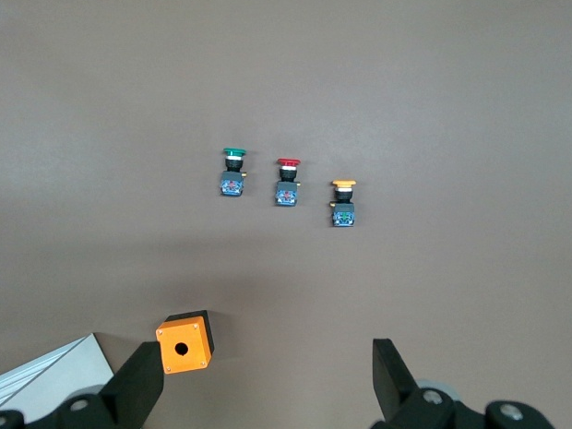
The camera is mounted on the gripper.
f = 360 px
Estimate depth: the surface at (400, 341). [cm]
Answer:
64.9 centimetres
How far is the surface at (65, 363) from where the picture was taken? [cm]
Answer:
54.5 centimetres
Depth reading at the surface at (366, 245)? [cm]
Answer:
63.2 centimetres
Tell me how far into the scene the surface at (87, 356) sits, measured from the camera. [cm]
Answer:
60.0 centimetres
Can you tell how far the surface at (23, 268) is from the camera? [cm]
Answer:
63.5 centimetres
